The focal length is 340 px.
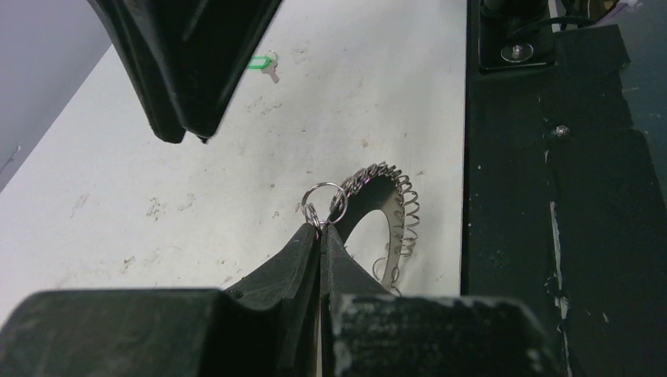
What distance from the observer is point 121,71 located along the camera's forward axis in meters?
0.634

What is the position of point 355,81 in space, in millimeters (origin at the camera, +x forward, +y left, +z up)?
(413, -30, 136)

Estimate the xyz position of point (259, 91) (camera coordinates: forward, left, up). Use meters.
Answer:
(0.463, 0.098, 0.138)

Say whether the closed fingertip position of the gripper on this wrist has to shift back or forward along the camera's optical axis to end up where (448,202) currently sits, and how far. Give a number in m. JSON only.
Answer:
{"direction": "forward", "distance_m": 0.148}

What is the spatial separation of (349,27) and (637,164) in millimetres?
367

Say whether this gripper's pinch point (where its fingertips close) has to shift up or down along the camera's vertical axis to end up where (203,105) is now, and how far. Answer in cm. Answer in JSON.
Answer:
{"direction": "up", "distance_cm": 5.0}

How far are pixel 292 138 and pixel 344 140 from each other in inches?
2.56

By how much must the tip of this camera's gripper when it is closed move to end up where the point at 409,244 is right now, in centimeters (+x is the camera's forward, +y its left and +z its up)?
(13.9, -7.1, -2.7)

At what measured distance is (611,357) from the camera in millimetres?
209

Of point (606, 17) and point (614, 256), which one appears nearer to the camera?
point (614, 256)

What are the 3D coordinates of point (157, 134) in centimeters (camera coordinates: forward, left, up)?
(17.6, 9.0, 3.0)

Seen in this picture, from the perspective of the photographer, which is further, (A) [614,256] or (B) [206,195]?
(B) [206,195]

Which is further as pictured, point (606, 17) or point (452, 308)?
point (606, 17)

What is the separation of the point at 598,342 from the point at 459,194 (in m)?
0.139

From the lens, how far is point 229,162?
16.18 inches

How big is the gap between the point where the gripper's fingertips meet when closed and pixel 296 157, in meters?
0.241

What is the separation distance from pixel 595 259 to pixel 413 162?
0.160 metres

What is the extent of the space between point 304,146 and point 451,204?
17.5cm

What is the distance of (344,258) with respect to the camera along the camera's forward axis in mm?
101

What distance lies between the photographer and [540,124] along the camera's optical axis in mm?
305

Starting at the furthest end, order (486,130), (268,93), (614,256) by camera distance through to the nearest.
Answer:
1. (268,93)
2. (486,130)
3. (614,256)

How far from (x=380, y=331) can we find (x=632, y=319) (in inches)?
10.75

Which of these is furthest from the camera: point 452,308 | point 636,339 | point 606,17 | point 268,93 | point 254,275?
point 268,93

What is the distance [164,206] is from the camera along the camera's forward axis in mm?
409

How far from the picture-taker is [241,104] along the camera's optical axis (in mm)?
461

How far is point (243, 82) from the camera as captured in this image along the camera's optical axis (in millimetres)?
487

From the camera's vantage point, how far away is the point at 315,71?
44.8cm
